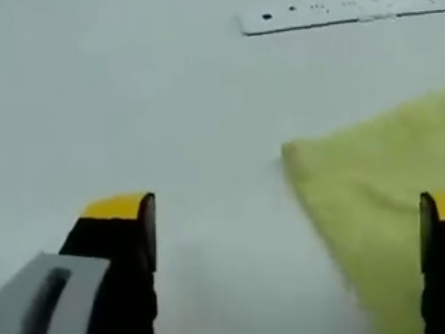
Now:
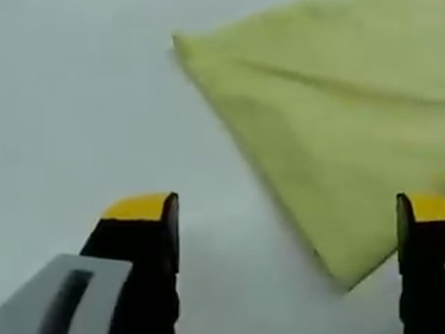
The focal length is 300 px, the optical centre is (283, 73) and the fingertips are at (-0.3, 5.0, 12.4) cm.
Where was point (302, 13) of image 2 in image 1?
[434, 113]
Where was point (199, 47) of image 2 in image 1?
[314, 164]
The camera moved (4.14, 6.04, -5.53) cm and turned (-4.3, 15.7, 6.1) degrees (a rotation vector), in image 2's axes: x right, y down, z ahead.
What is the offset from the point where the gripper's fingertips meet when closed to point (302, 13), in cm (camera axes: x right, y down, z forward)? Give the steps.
Same point in image 1: (434, 113)
Lens distortion: large, but it has little effect on this depth
Without the rotation = (434, 113) rotated by (4.3, -15.7, -6.1) degrees = (343, 77)
Parallax in y = 77 - 13 = 64 px
Pixels from centre = 77 - 73 = 4 px
Depth = (focal length * move down - pixels from centre * move ahead) / parallax = (300 * 6.04 - 4 * (-5.53)) / 64 = (1812 - (-22.12)) / 64 = 1834.12 / 64 = 28.7 cm
Right of the camera = (x - centre x) * depth / focal length = (302 - 283) * 28.7 / 300 = 1.8 cm
Down from the camera = (y - centre y) * depth / focal length = (13 - 73) * 28.7 / 300 = -5.7 cm
From the fingertips = (right, down, depth) - fingertips = (1.8, -5.7, 28.7) - (-0.3, 5.0, 12.4) = (2.1, -10.7, 16.3) cm
Between the fingers? no
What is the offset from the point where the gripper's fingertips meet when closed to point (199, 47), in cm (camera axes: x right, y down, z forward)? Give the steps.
Same point in image 1: (314, 164)
Lens distortion: small
Without the rotation = (314, 164) rotated by (4.3, -15.7, -6.1) degrees = (240, 141)
Parallax in y = 141 - 47 = 94 px
Pixels from centre = 141 - 73 = 68 px
Depth = (focal length * move down - pixels from centre * move ahead) / parallax = (300 * 6.04 - 68 * (-5.53)) / 94 = (1812 - (-376.04)) / 94 = 2188.04 / 94 = 23.3 cm
Right of the camera: about -6.8 cm
Down from the camera: about -2.1 cm
From the fingertips = (right, down, depth) - fingertips = (-6.8, -2.1, 23.3) - (-0.3, 5.0, 12.4) = (-6.5, -7.1, 10.9) cm
Between the fingers? no
